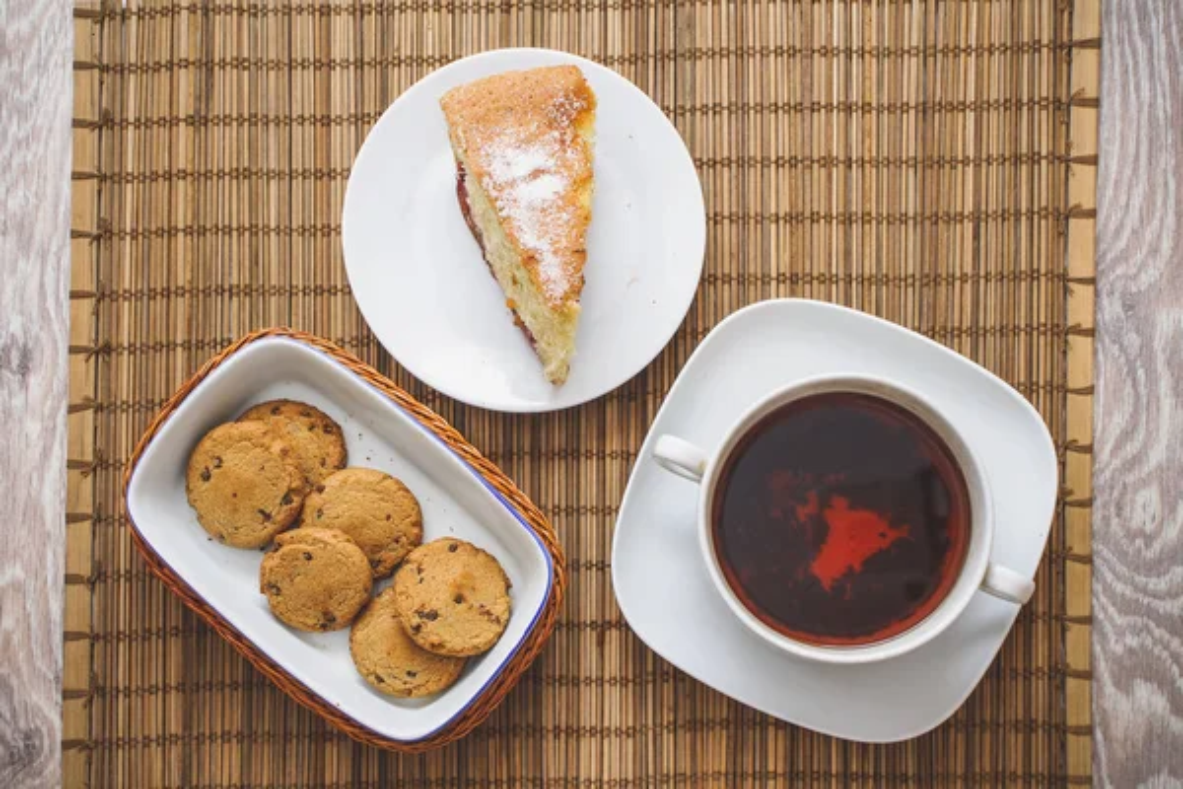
Let me know the depth of the slice of cake near <531, 196>.
Options: 77.1 cm | 50.2 cm | 118.5 cm

77.1 cm

What distance is there between the wicker basket near <464, 454> and the chocolate chip cookie near <243, 484>?
Options: 5.3 cm | 10.3 cm

10.3 cm

Okay, and how long is the slice of cake near <531, 196>?
Options: 14.3 cm | 38.0 cm | 23.3 cm

14.3 cm

Check whether the rim of plate near <543, 60> measures more than 30 cm from side to side.
Options: No | Yes

No

What would you say the width of the chocolate chip cookie near <243, 484> is?
Options: 11.1 cm | 5.8 cm | 21.0 cm | 39.8 cm

5.8 cm

